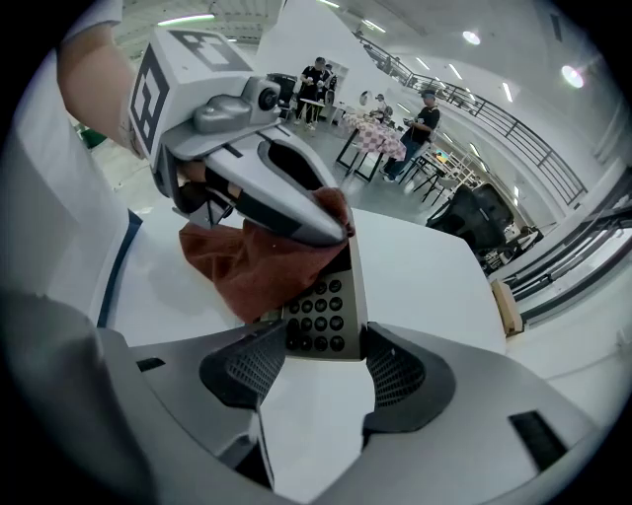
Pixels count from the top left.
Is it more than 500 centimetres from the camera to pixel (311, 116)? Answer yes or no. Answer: No.
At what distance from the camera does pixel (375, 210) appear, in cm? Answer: 209.4 centimetres.
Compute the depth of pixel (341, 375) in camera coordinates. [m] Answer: 0.169 metres.
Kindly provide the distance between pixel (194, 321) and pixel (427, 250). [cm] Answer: 54.2 centimetres.
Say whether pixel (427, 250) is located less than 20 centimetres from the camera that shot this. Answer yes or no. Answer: No.
